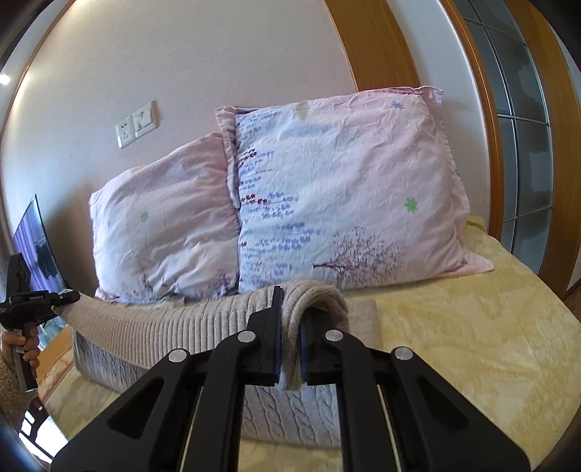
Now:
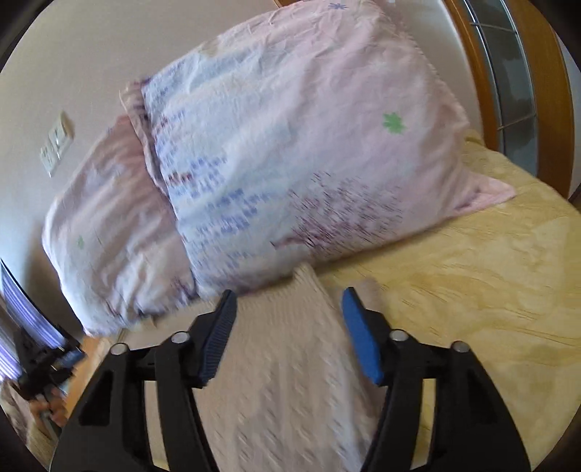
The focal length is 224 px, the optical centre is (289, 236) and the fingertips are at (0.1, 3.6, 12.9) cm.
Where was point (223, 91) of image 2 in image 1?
[307, 150]
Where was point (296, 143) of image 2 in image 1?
[347, 203]
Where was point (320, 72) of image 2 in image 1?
[374, 159]
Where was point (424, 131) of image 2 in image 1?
[430, 213]
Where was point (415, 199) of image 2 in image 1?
[413, 257]
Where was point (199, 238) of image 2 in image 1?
[258, 247]
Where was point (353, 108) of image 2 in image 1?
[388, 190]
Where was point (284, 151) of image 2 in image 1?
[338, 206]
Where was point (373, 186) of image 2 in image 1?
[388, 242]
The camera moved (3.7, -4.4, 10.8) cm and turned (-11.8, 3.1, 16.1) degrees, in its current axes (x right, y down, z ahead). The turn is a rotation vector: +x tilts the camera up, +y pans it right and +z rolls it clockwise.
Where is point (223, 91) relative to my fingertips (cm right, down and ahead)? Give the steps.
In image 1: (307, 150)
Lens distortion: too large to triangulate
Depth by eye: about 21.8 cm
Right of the camera: about -7.8 cm
Down from the camera: about -17.2 cm
Offset = (right, down, depth) - fingertips = (-7.8, -17.2, 21.8) - (0.1, 3.6, 12.9) = (-7.9, -20.8, 8.9) cm
If I closed now, would that point be between the fingertips? no
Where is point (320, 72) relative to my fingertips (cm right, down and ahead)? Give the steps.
In image 1: (374, 159)
Lens distortion: too large to triangulate
Depth by eye: about 18.5 cm
Right of the camera: about 3.1 cm
Down from the camera: about -16.9 cm
Offset = (right, down, depth) - fingertips = (3.1, -16.9, 18.5) - (0.1, 3.6, 12.9) = (3.0, -20.5, 5.6) cm
If I closed now, would that point be between the fingertips? no
